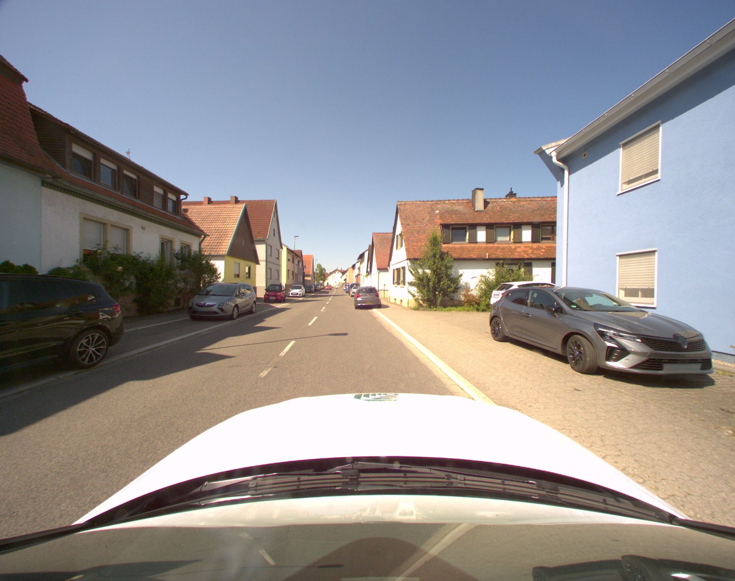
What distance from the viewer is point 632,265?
6.62 meters

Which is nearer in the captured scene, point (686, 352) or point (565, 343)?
point (686, 352)

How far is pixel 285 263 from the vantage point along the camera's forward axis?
4366cm

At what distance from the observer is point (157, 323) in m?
10.1

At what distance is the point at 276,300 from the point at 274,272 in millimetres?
13405

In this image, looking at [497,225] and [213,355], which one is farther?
[497,225]

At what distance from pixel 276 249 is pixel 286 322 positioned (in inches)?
1078

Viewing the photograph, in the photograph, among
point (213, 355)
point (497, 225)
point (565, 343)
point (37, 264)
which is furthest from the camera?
point (497, 225)

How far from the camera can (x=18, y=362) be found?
3.99m

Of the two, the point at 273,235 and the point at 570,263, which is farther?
the point at 273,235

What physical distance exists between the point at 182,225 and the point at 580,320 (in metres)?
17.2

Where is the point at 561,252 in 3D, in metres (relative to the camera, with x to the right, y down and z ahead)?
(6.18, -1.17, 9.02)

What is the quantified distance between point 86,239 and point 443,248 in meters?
16.8

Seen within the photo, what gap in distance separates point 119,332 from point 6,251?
17.5 ft

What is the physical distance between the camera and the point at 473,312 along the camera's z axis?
563 inches

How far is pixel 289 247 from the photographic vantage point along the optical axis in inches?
1714

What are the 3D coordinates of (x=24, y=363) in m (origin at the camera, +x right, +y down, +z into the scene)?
(-5.11, 1.08, 4.04)

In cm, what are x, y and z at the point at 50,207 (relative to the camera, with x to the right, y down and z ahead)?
(-1004, -250, 856)

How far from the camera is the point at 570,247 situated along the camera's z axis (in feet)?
28.2

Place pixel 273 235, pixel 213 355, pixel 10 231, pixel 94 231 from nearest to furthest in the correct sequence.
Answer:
1. pixel 213 355
2. pixel 10 231
3. pixel 94 231
4. pixel 273 235

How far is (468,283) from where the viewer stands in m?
17.2

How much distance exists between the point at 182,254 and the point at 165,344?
8.91 m

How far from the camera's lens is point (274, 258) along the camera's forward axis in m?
35.3
